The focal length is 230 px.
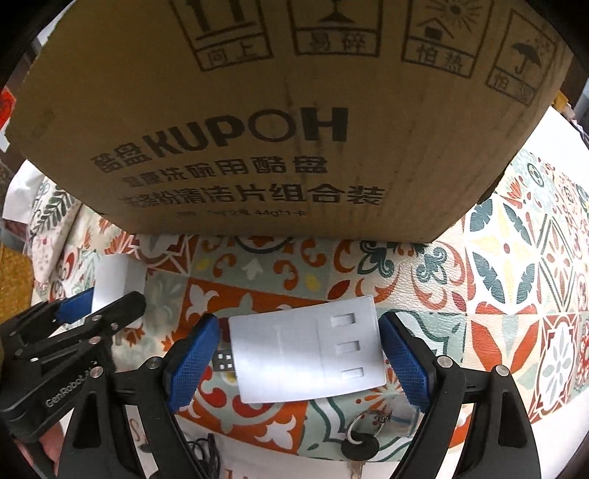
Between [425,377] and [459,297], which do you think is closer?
[425,377]

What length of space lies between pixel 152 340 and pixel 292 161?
151 millimetres

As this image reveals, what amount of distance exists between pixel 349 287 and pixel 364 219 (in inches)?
1.66

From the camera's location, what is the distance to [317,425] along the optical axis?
4.02 inches

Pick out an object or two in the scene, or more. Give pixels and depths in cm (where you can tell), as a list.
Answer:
- flat white socket adapter (309,353): 10.2 cm
- big brown cardboard box (280,122): 5.2 cm
- small dark plug (223,360): 11.6 cm
- key ring (364,438)

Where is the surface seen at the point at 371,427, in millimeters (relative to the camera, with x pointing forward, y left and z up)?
(97, -42, -100)

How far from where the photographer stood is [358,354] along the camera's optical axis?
9.9 cm

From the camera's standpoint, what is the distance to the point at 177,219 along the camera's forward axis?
0.391 feet

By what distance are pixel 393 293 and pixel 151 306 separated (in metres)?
0.164

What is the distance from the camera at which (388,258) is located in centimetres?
12.8

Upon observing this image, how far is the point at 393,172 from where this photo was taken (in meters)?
0.066

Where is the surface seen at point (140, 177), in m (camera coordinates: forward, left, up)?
(0.076, 0.067, 0.032)

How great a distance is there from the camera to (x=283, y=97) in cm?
4.3

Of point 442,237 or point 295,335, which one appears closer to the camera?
point 295,335

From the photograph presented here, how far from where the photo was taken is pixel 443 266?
0.122 m

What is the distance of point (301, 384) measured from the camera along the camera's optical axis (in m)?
0.098

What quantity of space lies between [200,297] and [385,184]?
0.125 m
